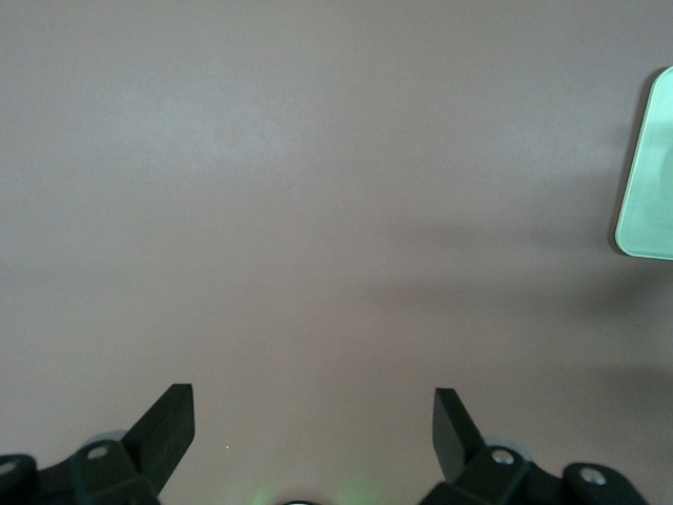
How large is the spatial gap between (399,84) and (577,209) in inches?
12.52

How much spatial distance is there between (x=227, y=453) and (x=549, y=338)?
0.550 meters

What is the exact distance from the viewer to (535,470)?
105mm

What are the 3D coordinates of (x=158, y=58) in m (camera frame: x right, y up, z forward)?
(-0.249, 0.272, 0.554)

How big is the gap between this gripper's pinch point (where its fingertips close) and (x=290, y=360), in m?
0.488

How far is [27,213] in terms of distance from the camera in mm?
594

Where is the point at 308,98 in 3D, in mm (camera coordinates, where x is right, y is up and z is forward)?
(-43, 220, 564)

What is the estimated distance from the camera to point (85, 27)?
1.791ft

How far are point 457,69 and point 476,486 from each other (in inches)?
22.63

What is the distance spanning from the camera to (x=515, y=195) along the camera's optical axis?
59.0 centimetres

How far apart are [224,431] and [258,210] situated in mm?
365

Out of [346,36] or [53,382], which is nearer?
[346,36]

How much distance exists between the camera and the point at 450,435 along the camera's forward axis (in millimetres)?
125

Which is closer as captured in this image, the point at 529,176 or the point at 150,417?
the point at 150,417

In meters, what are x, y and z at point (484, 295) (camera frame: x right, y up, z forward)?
(0.219, -0.058, 0.618)

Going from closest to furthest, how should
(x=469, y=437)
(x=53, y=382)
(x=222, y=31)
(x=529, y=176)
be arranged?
(x=469, y=437), (x=222, y=31), (x=529, y=176), (x=53, y=382)

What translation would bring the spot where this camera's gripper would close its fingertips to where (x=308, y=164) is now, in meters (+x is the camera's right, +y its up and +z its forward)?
(-0.034, 0.194, 0.417)

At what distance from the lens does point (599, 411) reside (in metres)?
0.653

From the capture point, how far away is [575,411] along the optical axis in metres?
0.653

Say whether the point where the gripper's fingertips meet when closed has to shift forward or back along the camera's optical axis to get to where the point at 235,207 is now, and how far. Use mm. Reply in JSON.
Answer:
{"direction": "forward", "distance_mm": 429}

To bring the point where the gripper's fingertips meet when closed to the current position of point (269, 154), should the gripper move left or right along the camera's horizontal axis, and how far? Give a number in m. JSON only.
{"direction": "left", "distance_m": 0.089}

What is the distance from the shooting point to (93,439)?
664 mm

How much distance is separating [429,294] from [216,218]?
1.105ft

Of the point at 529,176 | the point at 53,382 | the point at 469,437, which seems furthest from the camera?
the point at 53,382

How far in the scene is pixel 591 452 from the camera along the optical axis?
0.665 m

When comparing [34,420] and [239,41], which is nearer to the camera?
[239,41]

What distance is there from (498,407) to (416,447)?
148 millimetres
